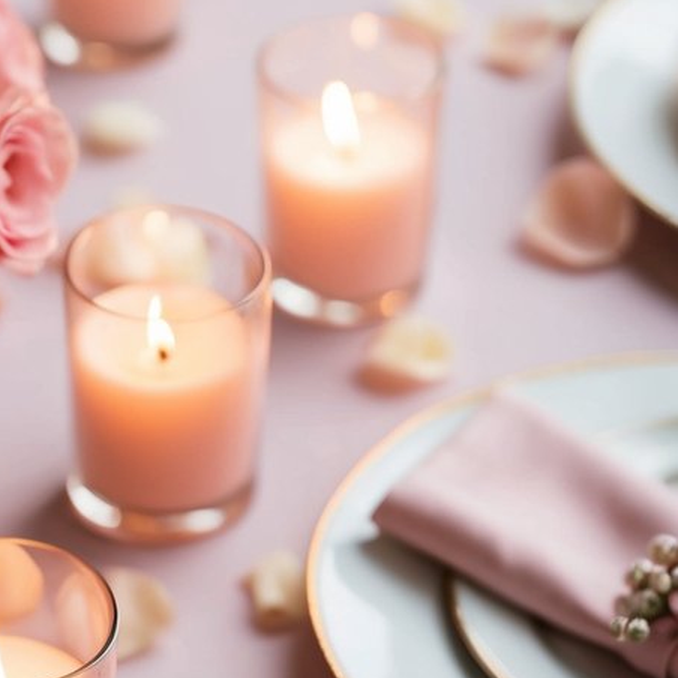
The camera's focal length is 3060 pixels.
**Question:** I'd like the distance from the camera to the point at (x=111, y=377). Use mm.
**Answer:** 861 mm

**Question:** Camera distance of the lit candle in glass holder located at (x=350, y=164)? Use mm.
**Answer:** 935 mm

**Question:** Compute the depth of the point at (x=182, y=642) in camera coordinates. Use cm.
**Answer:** 84.4 cm

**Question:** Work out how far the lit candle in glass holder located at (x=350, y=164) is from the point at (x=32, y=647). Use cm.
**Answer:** 20.9 cm

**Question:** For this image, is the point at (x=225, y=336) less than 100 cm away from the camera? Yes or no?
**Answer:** yes

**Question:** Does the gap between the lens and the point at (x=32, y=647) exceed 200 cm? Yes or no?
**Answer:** no

